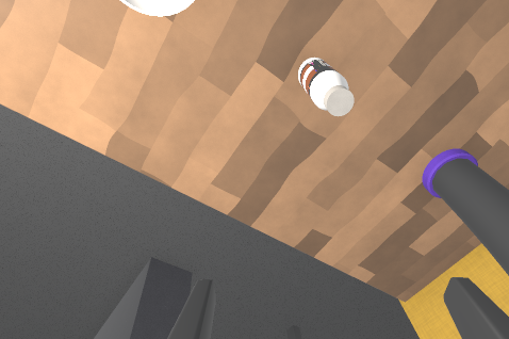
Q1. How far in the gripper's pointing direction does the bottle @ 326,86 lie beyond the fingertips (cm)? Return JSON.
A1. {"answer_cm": 28.4}

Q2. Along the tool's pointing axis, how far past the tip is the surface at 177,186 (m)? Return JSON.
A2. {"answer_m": 0.369}

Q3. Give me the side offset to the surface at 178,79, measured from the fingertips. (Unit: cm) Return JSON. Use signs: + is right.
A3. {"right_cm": -14.4}

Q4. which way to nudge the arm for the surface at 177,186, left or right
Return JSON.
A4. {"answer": "left"}

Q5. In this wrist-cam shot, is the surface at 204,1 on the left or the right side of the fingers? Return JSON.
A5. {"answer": "left"}

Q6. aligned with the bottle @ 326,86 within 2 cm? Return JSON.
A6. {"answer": false}

